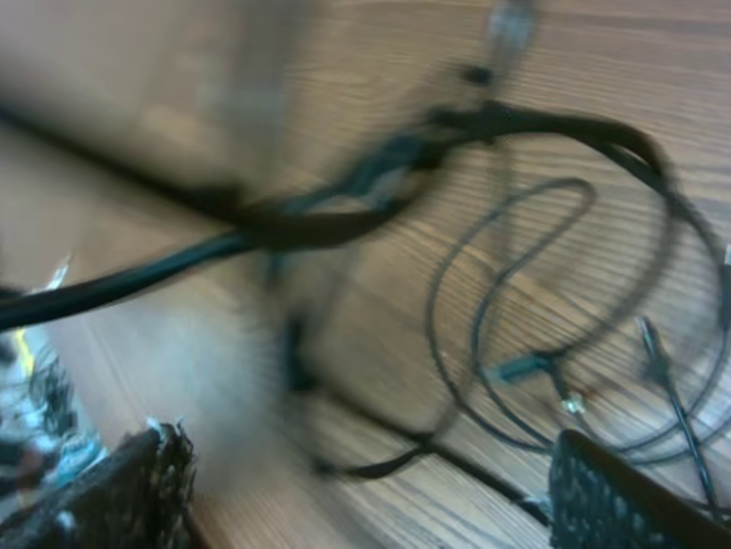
Distance of the surface at (x=358, y=456) from the lens?
Answer:
roughly 16.1 inches
Distance of the surface at (x=652, y=354) from the lens?
Answer:
roughly 11.9 inches
Distance of the surface at (x=370, y=308) from the lens?
Answer:
roughly 17.4 inches
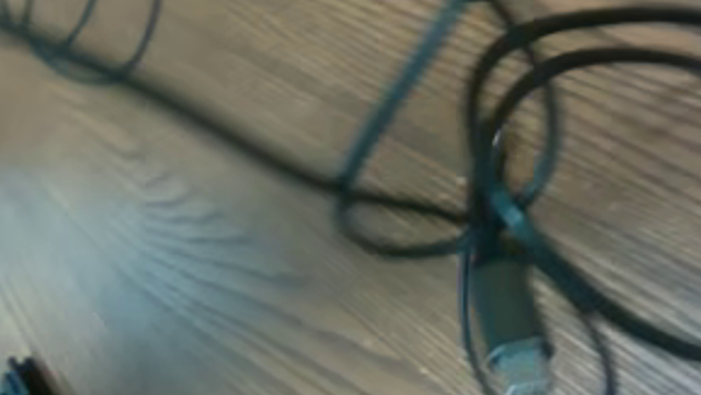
Distance of the surface at (x=122, y=115) from the lens?
Answer:
roughly 21.1 inches
Distance of the surface at (x=64, y=163) from the lens?
Answer:
roughly 23.1 inches
Distance of the surface at (x=437, y=345) from the lens?
Answer:
roughly 13.2 inches
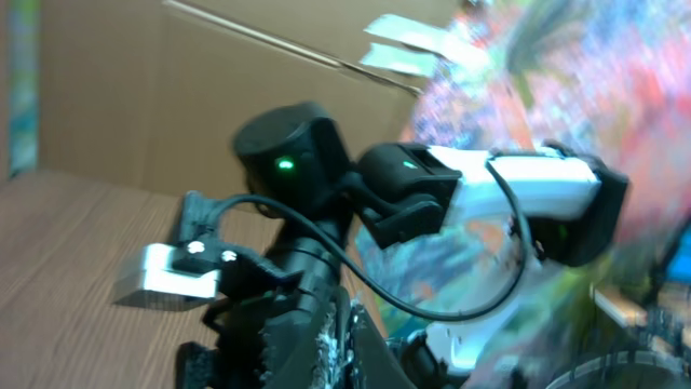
Distance of the surface at (x=671, y=108) from the lens?
Answer:
roughly 41.6 inches
Distance of the surface at (x=311, y=117) from the lens?
Answer:
roughly 9.3 inches
Distance of the surface at (x=93, y=281) from the lens?
Answer:
roughly 23.3 inches
